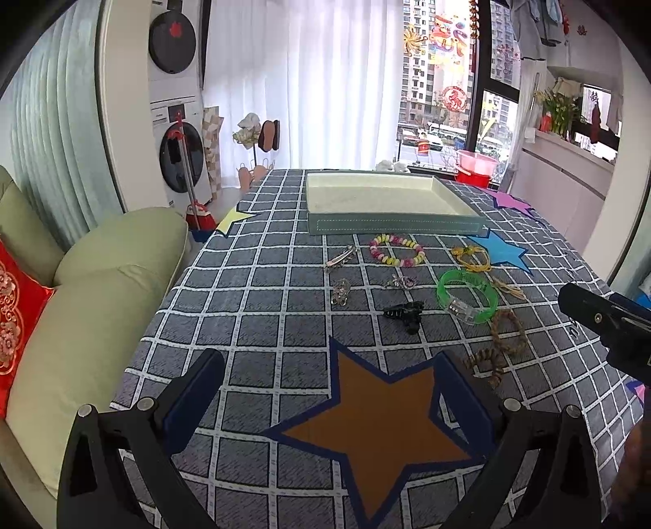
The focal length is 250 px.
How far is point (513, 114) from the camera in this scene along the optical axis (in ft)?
4.783

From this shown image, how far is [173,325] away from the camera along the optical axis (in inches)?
8.58

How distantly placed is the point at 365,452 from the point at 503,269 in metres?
0.305

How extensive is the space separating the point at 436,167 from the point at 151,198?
219.2 cm

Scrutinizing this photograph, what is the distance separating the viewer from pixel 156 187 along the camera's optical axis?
839mm

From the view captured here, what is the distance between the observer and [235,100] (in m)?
1.578

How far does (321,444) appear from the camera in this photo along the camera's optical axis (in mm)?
144

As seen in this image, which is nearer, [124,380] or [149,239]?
[124,380]

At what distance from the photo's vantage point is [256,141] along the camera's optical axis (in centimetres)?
167.1

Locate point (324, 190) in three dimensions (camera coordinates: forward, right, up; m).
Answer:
(0.481, -0.006, 0.176)

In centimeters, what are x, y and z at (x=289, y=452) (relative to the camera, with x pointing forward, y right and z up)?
(13.8, -2.6, -11.8)

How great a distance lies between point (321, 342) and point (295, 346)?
0.023m

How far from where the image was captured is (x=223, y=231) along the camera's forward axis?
14.36 inches

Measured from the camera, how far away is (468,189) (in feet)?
1.836

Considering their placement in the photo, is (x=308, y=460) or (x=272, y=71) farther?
(x=272, y=71)

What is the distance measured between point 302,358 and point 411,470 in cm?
12.4

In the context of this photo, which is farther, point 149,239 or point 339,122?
point 339,122

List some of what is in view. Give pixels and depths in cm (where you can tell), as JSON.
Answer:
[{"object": "pink-and-yellow bead bracelet", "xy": [396, 250]}, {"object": "green sofa", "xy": [93, 305]}, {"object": "green bangle", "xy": [468, 296]}, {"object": "shallow teal tray", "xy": [390, 224], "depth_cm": 34.6}]
